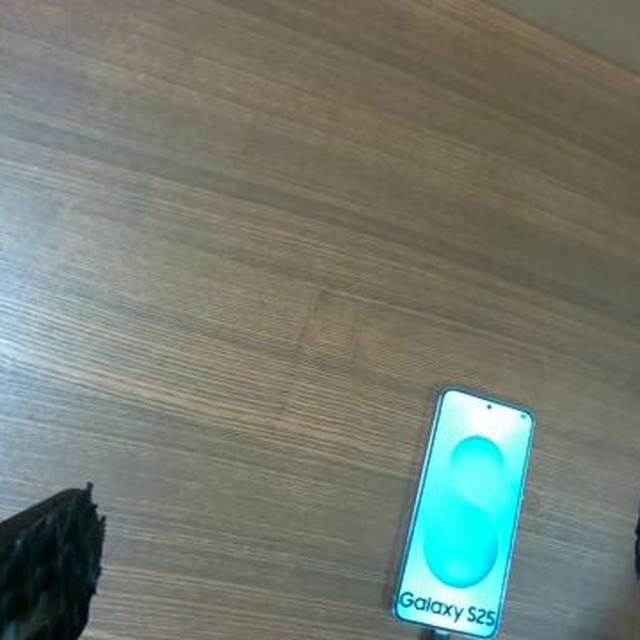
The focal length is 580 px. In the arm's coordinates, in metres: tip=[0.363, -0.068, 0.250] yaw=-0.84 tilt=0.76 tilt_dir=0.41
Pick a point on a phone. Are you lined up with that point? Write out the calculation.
Phone: at (472, 486)
Going straight down, the gripper lands at: (251, 484)
Gap right in the picture ≈ 0.140 m
Gap up in the picture ≈ -0.001 m
Picture right, in the arm's axes = (cos(yaw), sin(yaw)) = (cos(-0.84), sin(-0.84)) = (0.667, -0.745)
Picture up, in the arm's axes = (-sin(yaw), cos(yaw)) = (0.745, 0.667)
Move = gap right · picture right + gap up · picture up = 0.140 · (0.667, -0.745) + (-0.001) · (0.745, 0.667) = (0.093, -0.105) m
Goal = tip + move = (0.363, -0.068) + (0.093, -0.105) = (0.456, -0.173) m
Distance to move = √(0.093² + (-0.105)²) = 0.140 m
Lined up (within 0.02 m)? 0.140 ≥ 0.02, so no
